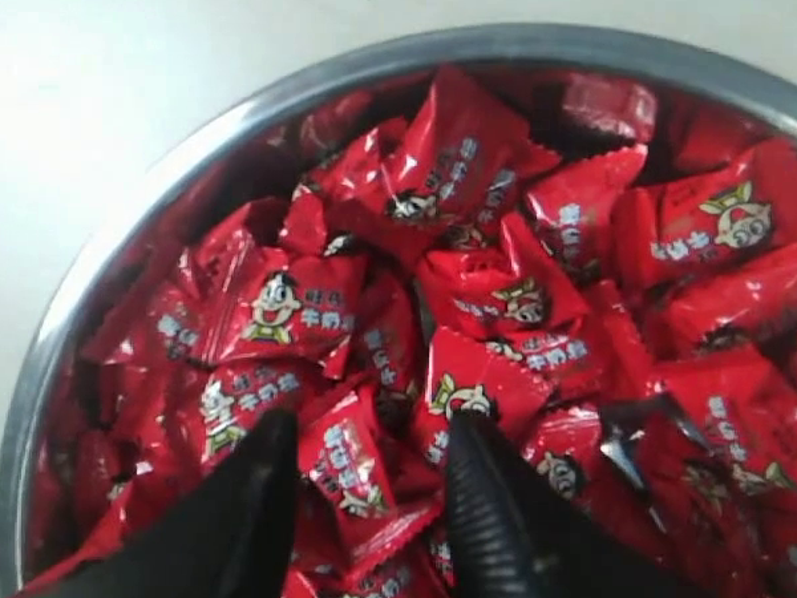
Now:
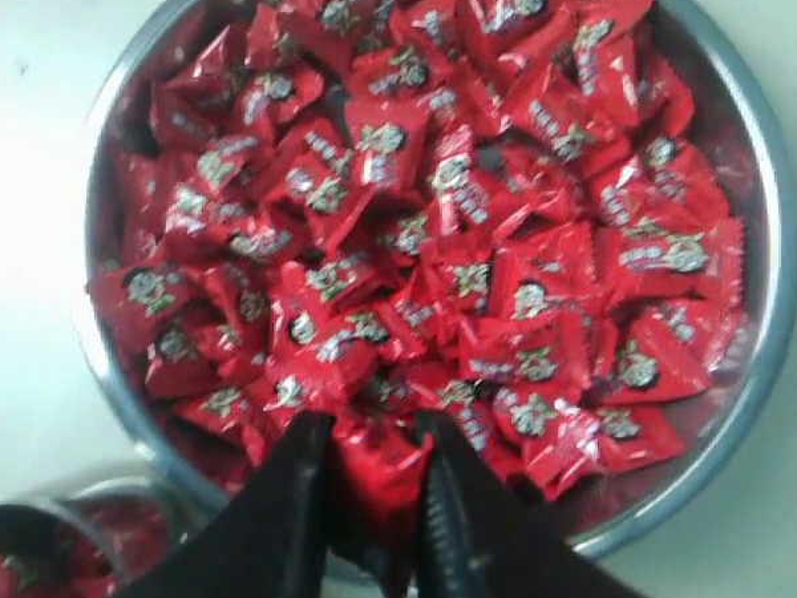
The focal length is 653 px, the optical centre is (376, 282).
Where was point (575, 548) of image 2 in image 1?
on the gripper
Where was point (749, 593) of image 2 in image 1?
out of view
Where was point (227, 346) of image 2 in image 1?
out of view
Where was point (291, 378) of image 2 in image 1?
out of view
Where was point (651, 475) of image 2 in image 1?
out of view
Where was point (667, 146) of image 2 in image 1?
out of view
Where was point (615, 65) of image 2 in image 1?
out of view
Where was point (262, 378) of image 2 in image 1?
out of view
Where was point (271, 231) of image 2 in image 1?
hidden
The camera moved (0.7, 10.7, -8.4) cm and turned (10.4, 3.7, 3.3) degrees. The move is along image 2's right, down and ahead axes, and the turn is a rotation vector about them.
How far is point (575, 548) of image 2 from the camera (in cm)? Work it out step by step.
Same point in image 1: it moves with the camera, so can't triangulate
Depth ≈ 7.4 cm
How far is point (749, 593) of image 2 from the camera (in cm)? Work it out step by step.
Same point in image 1: out of view, so can't triangulate
Depth ≈ 22.0 cm
